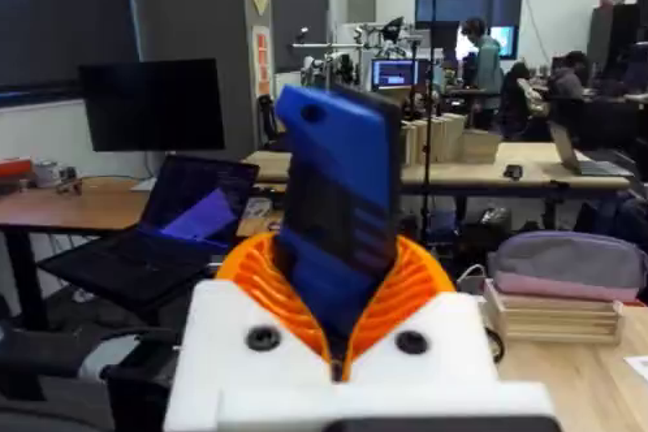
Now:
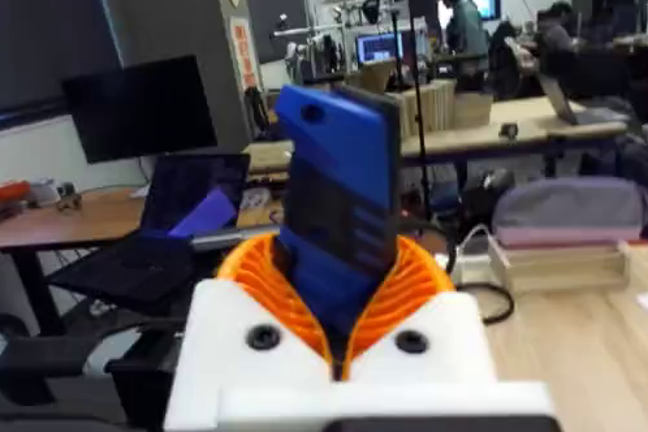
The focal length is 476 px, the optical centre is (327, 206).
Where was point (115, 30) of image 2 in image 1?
[137, 22]
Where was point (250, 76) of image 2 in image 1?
[265, 84]
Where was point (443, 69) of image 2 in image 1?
[455, 103]
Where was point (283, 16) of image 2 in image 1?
[304, 29]
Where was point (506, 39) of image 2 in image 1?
[519, 80]
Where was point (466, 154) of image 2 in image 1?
[468, 189]
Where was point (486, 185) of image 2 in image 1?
[483, 220]
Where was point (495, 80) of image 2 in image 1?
[504, 119]
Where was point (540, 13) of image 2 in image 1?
[555, 59]
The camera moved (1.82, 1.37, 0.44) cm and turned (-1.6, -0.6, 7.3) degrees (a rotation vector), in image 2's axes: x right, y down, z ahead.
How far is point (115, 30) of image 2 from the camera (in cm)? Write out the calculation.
Same point in image 1: (137, 22)
Lens distortion: small
Without the rotation = (137, 22) rotated by (1.6, 0.6, -7.3) degrees = (118, 33)
Disparity in x = 118 - 115 = 3 px, too small to triangulate
Depth ≈ 260.4 cm
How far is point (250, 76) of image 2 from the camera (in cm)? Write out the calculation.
Same point in image 1: (265, 84)
Lens distortion: small
Without the rotation = (265, 84) rotated by (1.6, 0.6, -7.3) degrees = (254, 79)
Disparity in x = 254 - 250 = 4 px, too small to triangulate
Depth ≈ 286.9 cm
